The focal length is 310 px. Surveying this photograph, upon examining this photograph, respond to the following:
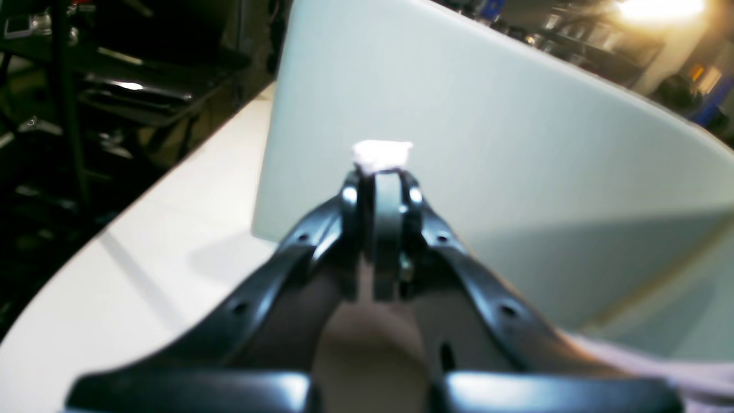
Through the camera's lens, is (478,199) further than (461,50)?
Yes

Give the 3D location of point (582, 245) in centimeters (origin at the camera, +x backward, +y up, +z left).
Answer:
(-56.2, -6.4, -38.0)

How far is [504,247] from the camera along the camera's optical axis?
577mm

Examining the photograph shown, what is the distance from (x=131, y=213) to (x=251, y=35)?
704 millimetres

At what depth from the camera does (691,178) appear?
1.557 ft

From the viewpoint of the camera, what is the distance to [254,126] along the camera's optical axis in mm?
907

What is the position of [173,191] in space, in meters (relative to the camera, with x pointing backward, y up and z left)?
(-0.616, 0.036, 0.397)

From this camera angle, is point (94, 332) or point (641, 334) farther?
point (641, 334)

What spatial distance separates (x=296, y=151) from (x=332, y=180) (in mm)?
72

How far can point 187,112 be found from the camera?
2.133ft

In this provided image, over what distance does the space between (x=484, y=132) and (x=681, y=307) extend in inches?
21.98

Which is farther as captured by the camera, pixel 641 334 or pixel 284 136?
pixel 641 334

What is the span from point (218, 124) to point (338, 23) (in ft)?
2.09

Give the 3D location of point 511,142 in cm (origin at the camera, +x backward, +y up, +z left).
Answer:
(-45.8, 9.9, -20.3)

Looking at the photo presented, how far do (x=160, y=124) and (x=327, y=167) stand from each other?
14.60 inches

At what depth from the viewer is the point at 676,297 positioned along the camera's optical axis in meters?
0.61

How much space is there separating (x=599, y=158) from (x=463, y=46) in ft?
0.89

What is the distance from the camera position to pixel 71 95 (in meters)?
0.40

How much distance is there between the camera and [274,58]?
1.12 m

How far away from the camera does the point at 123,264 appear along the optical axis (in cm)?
47.7

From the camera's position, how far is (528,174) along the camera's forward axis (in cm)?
48.7
